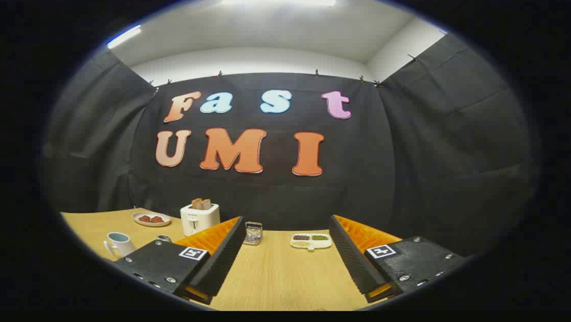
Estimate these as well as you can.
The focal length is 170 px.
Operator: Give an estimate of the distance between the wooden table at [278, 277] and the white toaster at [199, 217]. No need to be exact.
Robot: approx. 14 in
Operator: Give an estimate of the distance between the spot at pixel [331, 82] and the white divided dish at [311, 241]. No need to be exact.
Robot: approx. 43 in
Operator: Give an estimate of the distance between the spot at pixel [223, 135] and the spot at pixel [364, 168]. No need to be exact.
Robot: approx. 33 in
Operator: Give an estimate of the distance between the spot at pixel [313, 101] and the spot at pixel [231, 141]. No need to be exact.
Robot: approx. 22 in
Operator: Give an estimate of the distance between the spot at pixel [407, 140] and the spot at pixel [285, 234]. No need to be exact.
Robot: approx. 36 in
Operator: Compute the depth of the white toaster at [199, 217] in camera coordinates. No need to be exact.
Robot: approx. 21 in
